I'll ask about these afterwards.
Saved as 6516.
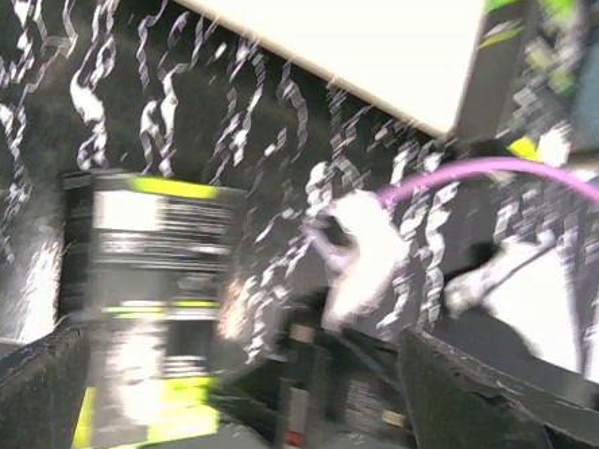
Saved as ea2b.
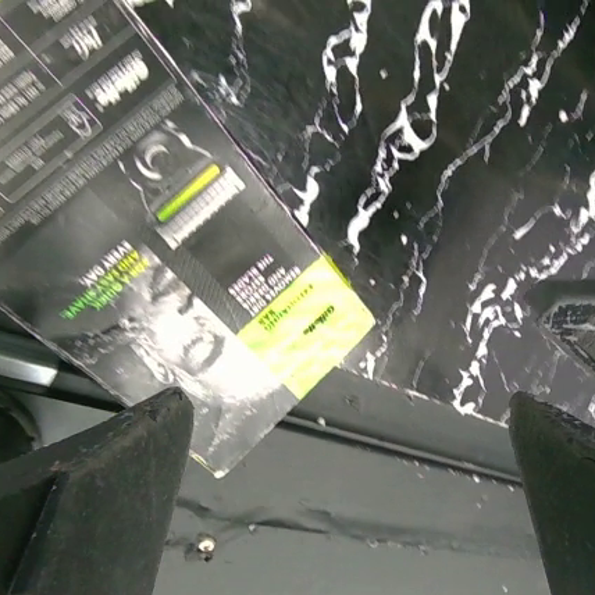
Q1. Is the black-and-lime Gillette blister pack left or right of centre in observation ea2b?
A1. left

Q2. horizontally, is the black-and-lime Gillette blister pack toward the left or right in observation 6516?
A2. left

